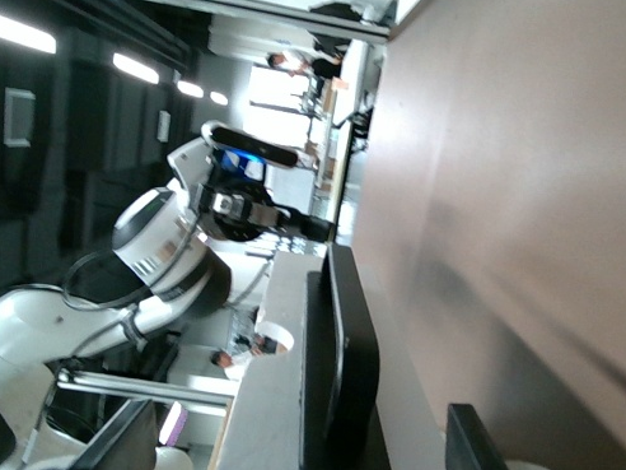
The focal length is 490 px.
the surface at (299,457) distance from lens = 160 millimeters
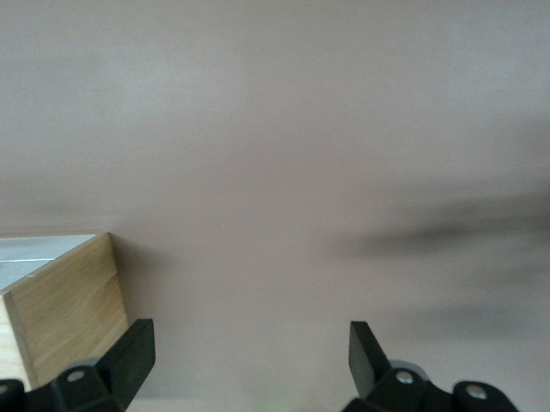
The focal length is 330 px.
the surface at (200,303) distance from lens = 626 millimeters
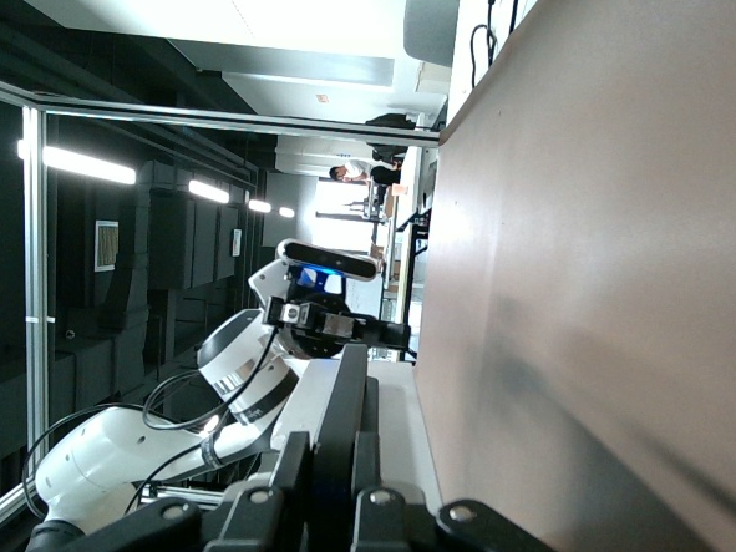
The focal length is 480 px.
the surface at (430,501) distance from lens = 173 millimeters
